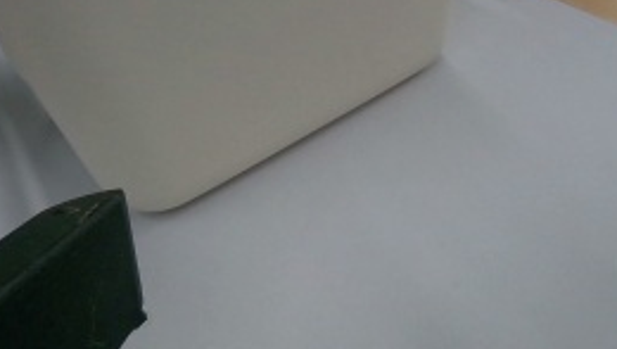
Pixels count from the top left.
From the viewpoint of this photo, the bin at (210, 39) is 23.8 cm away.
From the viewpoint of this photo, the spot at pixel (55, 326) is 7.0 cm away.
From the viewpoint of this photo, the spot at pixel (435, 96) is 33.7 cm away.
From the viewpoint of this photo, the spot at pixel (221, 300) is 24.8 cm away.
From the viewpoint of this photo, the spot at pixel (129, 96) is 23.3 cm away.
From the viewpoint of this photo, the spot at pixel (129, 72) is 22.6 cm away.
